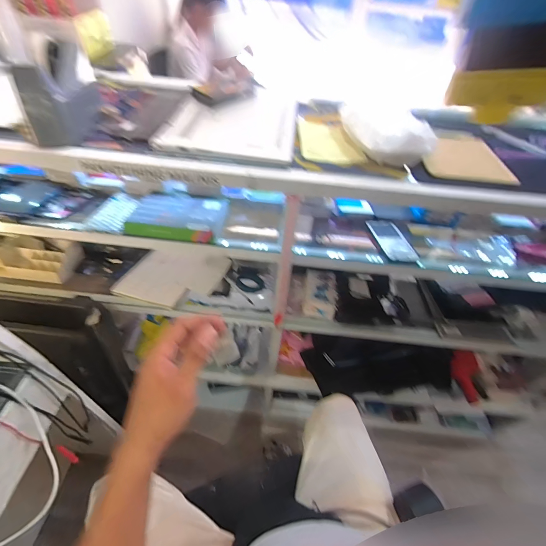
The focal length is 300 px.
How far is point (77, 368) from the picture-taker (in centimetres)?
76.9

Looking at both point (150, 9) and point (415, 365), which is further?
point (150, 9)

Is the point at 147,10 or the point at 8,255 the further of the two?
the point at 147,10

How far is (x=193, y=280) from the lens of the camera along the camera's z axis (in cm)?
91.6

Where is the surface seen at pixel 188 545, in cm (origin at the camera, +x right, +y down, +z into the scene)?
(-13.9, 45.1, 49.1)

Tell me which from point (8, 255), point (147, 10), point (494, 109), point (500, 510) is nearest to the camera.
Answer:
point (494, 109)

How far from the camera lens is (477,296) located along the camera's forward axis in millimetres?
796

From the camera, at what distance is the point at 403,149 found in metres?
0.462

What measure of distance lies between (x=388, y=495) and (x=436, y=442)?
0.718 m

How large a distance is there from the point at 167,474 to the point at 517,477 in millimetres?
1157

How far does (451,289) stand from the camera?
84.6cm

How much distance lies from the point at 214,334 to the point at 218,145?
29.6 centimetres

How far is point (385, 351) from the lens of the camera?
96.9 cm

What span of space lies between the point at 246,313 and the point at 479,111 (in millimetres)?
665

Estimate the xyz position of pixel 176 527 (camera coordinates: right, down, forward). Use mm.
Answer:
(-168, 440, 513)

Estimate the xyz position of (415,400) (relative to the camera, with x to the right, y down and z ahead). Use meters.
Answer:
(0.470, 0.418, 0.975)

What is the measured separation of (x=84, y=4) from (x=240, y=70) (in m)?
1.074

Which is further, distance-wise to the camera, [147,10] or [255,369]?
[147,10]

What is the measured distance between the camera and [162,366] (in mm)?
308

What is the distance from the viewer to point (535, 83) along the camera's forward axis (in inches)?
9.92

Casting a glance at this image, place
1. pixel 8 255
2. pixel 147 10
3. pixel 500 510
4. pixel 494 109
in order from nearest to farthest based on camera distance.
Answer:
1. pixel 494 109
2. pixel 8 255
3. pixel 500 510
4. pixel 147 10

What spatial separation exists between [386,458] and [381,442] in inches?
2.09

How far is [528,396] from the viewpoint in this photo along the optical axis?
0.919 metres
